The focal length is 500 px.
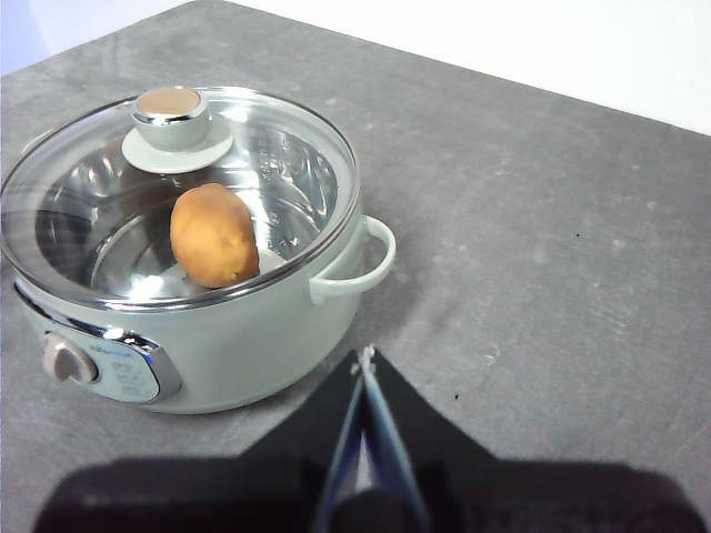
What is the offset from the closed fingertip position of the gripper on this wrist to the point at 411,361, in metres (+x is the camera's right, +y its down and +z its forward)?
(0.039, 0.053, 0.277)

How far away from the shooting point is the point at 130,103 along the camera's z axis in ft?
1.340

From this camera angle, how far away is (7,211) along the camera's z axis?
325 mm

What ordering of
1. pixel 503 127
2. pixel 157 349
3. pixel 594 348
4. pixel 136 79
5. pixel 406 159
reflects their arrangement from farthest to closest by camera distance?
1. pixel 136 79
2. pixel 503 127
3. pixel 406 159
4. pixel 594 348
5. pixel 157 349

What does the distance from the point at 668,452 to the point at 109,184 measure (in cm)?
47.6

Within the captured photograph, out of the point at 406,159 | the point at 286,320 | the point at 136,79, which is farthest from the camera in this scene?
the point at 136,79

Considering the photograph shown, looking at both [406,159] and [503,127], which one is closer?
[406,159]

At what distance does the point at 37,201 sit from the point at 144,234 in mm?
99

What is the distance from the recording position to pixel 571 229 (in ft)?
1.719

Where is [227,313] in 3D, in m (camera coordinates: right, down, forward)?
(-0.079, 0.028, 0.287)

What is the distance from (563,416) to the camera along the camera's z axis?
37.9 cm

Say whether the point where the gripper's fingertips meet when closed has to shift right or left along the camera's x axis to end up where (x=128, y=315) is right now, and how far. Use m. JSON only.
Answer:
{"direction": "left", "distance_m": 0.129}

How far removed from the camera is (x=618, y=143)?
63.7 cm

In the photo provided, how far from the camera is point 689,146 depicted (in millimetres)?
636

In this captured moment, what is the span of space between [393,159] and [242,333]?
36.4 centimetres

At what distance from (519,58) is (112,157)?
0.583 metres

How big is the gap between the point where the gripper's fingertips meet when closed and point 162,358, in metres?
0.204

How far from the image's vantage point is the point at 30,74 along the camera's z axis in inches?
28.86

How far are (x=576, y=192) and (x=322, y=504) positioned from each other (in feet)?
1.845

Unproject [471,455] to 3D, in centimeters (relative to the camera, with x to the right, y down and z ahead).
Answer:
(1.7, 3.0, 7.9)

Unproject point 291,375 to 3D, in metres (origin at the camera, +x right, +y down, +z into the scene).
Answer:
(-0.052, 0.080, 0.360)

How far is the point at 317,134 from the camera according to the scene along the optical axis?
403 millimetres

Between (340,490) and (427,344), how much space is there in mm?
336

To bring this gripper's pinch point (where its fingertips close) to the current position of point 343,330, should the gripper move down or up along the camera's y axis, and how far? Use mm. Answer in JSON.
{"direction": "down", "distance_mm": 25}

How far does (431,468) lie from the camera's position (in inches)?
2.63

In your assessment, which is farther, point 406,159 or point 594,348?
point 406,159

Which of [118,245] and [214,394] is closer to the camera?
[214,394]
